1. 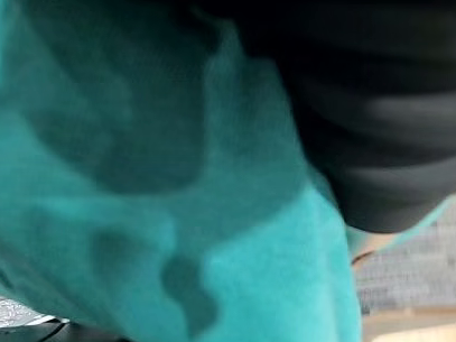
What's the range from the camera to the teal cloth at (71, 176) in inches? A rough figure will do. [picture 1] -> Roughly 3 inches
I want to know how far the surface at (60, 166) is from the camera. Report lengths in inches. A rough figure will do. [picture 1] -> Roughly 3 inches
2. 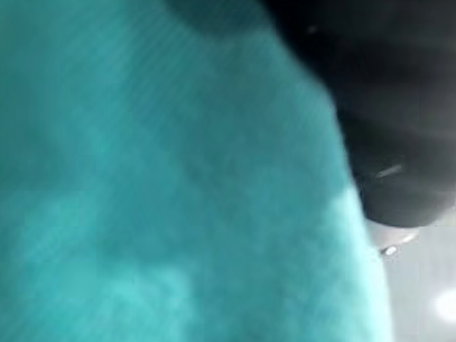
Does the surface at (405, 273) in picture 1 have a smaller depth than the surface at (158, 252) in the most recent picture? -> No
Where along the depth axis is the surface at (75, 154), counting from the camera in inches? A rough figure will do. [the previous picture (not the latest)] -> Roughly 3 inches
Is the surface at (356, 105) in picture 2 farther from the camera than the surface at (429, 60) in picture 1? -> Yes
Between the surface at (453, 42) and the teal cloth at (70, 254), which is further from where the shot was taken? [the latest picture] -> The surface at (453, 42)
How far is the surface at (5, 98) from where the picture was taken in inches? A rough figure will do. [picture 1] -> Roughly 3 inches
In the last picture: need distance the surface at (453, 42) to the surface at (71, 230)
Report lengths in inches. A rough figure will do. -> Roughly 4 inches
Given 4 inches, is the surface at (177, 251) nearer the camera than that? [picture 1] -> Yes
